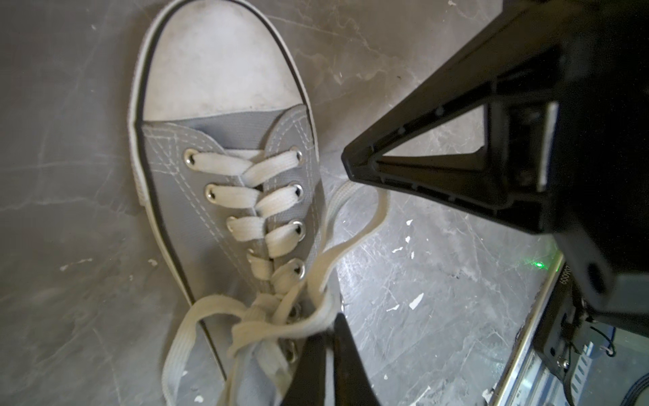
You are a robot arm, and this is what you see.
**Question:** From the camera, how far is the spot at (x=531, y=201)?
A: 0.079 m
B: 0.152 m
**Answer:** A

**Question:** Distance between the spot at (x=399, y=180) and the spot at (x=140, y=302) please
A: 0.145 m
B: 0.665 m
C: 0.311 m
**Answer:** A

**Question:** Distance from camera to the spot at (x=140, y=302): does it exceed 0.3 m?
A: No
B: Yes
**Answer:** A

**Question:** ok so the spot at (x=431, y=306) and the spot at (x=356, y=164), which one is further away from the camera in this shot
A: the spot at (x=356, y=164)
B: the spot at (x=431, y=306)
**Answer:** B

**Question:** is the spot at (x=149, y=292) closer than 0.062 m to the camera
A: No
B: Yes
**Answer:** A

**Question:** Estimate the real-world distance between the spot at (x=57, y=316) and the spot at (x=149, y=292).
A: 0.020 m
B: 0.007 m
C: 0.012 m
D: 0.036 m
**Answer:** D

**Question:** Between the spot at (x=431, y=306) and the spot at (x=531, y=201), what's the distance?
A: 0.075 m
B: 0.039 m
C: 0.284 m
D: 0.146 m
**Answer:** D

